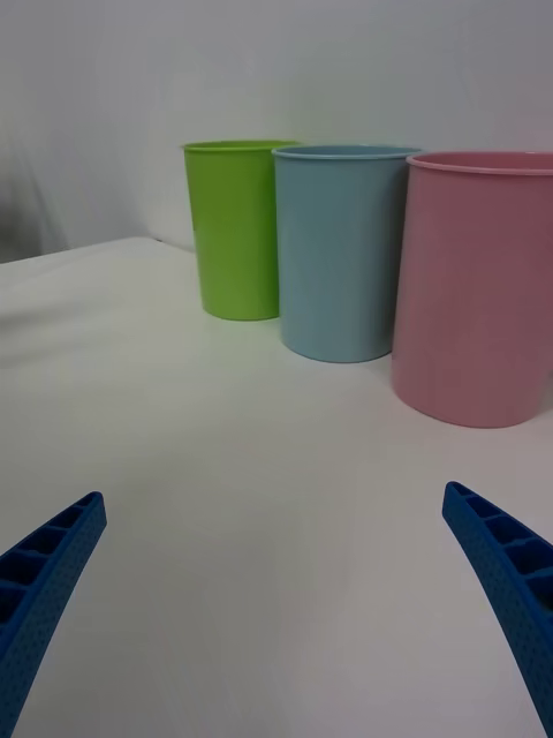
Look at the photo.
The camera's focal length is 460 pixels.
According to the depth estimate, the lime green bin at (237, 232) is 57 cm from the camera.
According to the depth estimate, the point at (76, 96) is 107 cm from the camera.
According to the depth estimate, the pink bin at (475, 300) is 36 cm from the camera.
